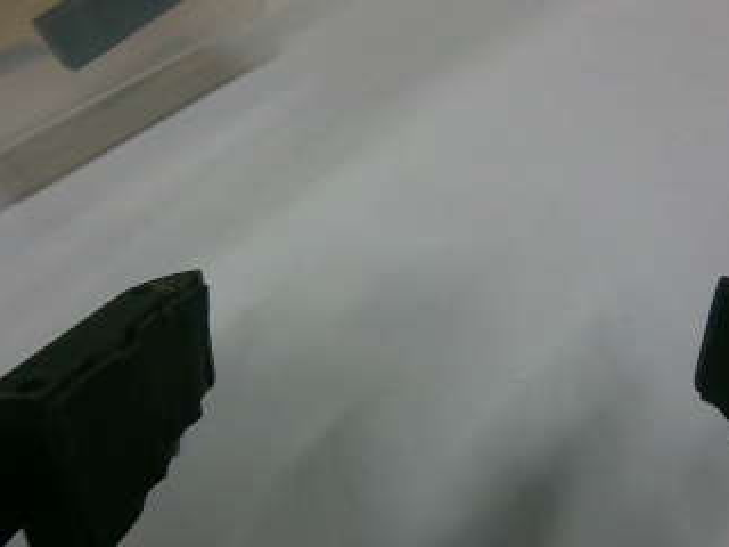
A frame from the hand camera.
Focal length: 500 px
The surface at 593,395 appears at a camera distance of 126 millimetres.
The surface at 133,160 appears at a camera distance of 176 millimetres.
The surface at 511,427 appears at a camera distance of 123 millimetres.
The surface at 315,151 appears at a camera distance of 177 millimetres.
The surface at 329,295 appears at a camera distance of 145 millimetres.
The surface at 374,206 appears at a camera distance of 162 millimetres.
